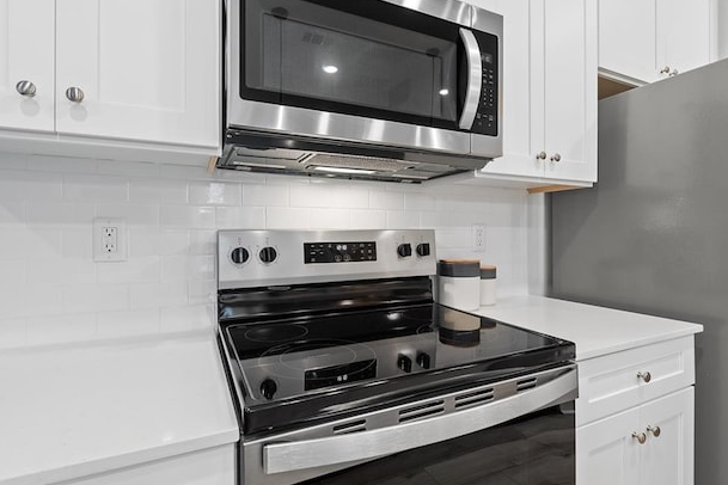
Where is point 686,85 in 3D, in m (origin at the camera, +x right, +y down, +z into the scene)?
(1.16, -0.57, 1.47)

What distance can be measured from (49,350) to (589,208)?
2035 mm

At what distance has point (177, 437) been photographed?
26.3 inches

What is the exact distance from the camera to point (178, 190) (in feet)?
4.12

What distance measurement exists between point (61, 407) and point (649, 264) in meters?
1.89

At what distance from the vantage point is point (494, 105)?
127 centimetres

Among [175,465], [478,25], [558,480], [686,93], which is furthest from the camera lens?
[686,93]

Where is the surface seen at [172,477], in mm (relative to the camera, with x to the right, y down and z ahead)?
(-324, 397, 680)

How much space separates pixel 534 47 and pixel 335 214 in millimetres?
949

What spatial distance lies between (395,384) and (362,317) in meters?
0.60

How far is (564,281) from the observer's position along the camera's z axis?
1.92m

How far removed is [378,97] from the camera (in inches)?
43.2

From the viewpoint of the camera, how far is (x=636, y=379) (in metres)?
1.26

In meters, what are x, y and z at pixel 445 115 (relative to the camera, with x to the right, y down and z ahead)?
(0.24, -0.38, 1.20)

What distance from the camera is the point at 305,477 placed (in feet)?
2.41

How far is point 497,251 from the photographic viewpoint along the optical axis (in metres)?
1.89

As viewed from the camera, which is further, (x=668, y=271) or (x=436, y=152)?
(x=668, y=271)

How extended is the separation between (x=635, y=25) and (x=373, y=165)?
4.54 feet

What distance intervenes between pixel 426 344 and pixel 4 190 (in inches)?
47.4

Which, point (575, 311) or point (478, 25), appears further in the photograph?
point (575, 311)

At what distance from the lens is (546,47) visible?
1.50 m

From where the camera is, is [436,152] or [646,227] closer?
[436,152]

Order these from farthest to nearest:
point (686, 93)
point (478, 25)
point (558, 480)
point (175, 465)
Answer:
1. point (686, 93)
2. point (478, 25)
3. point (558, 480)
4. point (175, 465)
